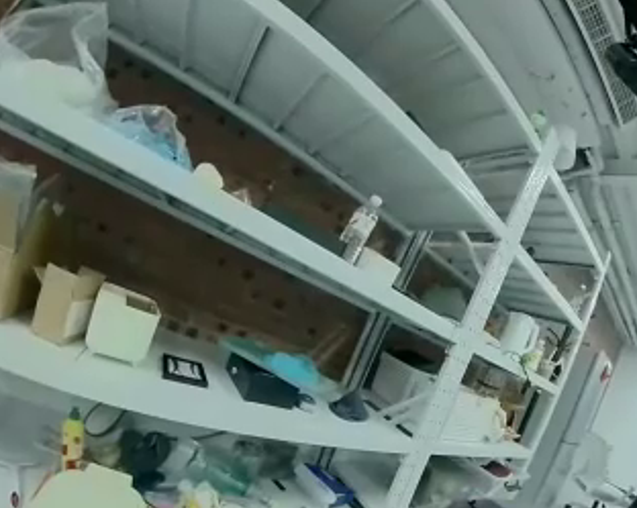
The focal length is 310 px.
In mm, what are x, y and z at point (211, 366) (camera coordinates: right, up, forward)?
(-329, -307, 922)

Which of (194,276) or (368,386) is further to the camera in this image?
(368,386)

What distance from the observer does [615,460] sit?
89.19 inches

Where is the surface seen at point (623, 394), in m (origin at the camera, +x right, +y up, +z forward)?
(4.426, -1.937, 2.699)

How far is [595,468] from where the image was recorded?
1333 mm

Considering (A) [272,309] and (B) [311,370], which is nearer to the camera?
(B) [311,370]

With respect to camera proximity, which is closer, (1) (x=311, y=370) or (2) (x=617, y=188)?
(1) (x=311, y=370)

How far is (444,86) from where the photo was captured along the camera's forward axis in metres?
1.122

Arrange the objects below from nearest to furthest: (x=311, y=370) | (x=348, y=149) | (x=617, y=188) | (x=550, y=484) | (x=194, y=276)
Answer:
(x=311, y=370), (x=348, y=149), (x=194, y=276), (x=550, y=484), (x=617, y=188)

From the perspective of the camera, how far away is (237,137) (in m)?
1.298

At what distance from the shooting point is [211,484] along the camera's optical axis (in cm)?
82.8

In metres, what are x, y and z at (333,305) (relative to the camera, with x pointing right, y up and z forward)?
(0.063, -0.227, 1.433)

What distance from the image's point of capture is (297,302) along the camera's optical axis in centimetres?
138.2

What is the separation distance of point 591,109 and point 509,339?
1432mm

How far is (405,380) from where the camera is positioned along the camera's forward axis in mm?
1234

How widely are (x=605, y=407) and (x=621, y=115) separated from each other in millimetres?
4423

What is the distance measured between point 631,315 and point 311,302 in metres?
3.915

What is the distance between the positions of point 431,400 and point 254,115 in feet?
3.950

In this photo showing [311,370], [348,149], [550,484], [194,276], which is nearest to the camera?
[311,370]

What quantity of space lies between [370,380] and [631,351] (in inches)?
189.42

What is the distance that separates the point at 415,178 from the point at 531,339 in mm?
1004

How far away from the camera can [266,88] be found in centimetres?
102.9

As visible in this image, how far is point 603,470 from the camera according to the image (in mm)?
1245
